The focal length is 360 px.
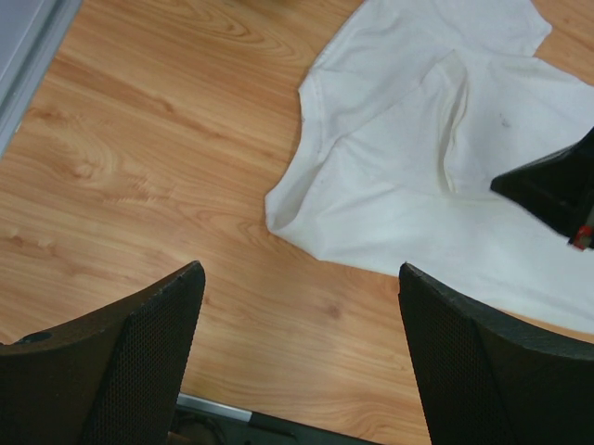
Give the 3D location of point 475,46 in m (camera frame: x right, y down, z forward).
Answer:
(0.223, -0.231, 0.463)

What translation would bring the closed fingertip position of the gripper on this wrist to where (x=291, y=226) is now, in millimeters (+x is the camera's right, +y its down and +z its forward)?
(-10, -19, 203)

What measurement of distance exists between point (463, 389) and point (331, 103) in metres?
0.363

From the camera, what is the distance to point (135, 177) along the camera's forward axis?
351 millimetres

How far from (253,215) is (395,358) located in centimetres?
21.8

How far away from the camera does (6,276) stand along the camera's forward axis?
0.316m

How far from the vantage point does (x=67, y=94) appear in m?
0.345

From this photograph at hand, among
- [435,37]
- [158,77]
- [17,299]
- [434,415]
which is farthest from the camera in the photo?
[435,37]

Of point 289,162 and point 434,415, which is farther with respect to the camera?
point 289,162

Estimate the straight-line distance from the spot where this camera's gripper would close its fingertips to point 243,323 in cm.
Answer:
23.2

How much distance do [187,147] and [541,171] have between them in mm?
314

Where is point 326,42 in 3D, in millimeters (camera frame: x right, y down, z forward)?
(26, -212, 416)

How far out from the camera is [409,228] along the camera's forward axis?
40.8cm

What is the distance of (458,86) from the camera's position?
1.477 feet

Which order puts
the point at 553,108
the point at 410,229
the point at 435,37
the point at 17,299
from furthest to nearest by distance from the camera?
1. the point at 553,108
2. the point at 435,37
3. the point at 410,229
4. the point at 17,299

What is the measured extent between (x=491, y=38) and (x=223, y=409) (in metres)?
0.547

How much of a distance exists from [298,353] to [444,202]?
0.238 meters

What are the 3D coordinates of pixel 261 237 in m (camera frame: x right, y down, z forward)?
(-0.043, 0.013, 0.373)

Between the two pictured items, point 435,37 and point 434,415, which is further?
point 435,37

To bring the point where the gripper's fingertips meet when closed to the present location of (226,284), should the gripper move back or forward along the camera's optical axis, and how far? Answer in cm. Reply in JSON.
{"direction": "forward", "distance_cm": 21.1}

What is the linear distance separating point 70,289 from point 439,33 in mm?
504

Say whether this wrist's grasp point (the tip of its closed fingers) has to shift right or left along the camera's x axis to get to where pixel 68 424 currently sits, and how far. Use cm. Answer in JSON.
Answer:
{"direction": "left", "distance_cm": 4.3}

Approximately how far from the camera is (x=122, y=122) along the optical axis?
354 mm

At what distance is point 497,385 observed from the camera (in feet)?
0.246

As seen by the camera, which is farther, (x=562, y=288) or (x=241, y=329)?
(x=562, y=288)

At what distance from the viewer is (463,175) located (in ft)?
1.423

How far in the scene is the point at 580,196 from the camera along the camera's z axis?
248 millimetres
